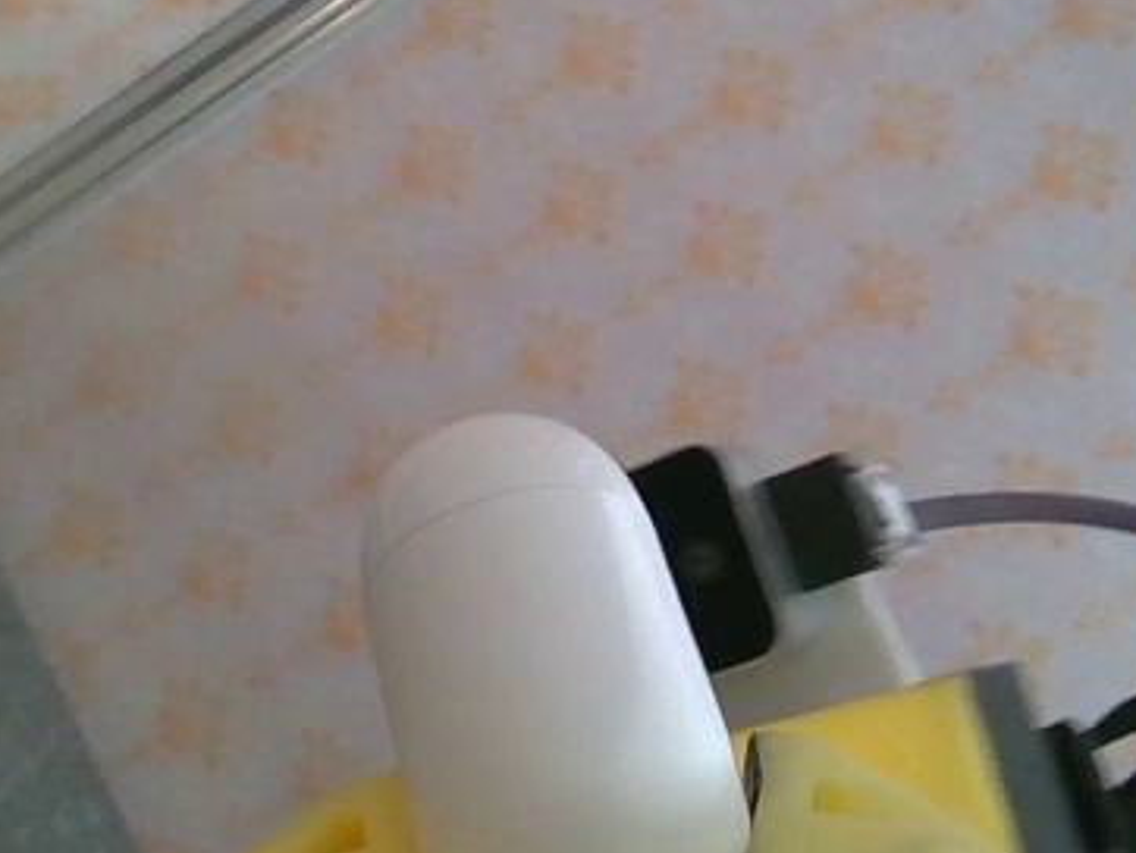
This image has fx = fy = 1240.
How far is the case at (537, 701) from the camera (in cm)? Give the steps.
True span ≈ 2.0 cm
Edges: (394, 737), (701, 660)
Span in pixels = √((701 − 394)² + (737 − 660)²) = 317 px
Depth = focal length × true span ÷ span in pixels = 1240 × 2.0 ÷ 317 = 7.8 cm
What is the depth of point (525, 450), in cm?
8.3
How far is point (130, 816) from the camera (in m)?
0.751
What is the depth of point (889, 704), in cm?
13.7
